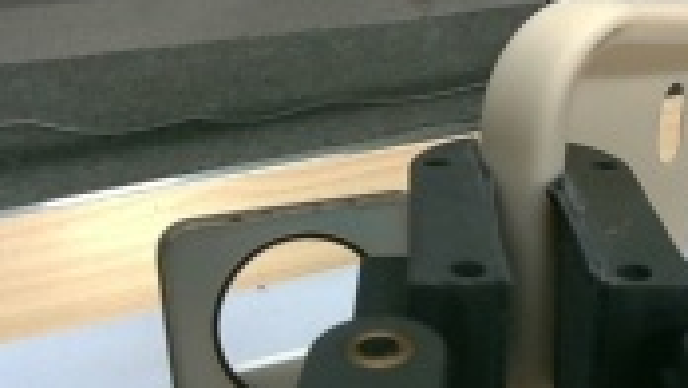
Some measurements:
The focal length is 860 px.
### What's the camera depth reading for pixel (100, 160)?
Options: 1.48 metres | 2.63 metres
1.48 metres

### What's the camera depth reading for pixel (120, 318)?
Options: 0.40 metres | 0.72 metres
0.40 metres

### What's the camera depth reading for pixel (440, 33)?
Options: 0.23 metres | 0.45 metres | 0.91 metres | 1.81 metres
1.81 metres

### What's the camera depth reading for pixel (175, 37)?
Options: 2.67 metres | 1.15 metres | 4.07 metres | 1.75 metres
1.75 metres

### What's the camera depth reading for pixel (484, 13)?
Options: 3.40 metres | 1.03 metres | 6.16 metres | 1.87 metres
1.87 metres

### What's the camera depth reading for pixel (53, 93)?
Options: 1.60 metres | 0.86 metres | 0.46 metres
1.60 metres

